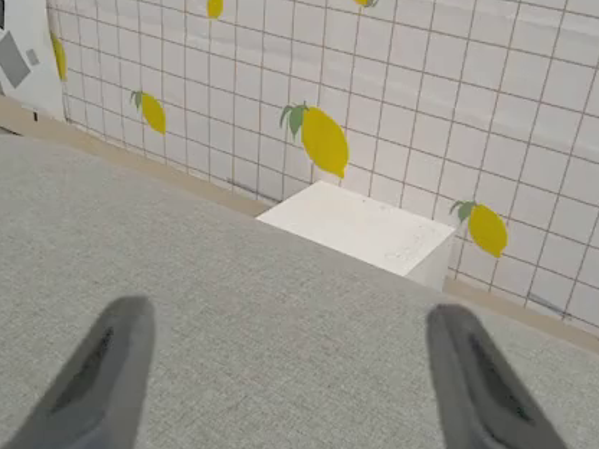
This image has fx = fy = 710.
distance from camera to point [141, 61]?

Approx. 118.5 centimetres

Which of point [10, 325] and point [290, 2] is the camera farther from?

Point [290, 2]

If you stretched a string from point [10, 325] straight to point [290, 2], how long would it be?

Approx. 74.0 centimetres

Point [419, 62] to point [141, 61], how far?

Approx. 49.9 centimetres

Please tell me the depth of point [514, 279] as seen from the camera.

Approx. 95.7 centimetres

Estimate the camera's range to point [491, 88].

Approx. 87.8 centimetres

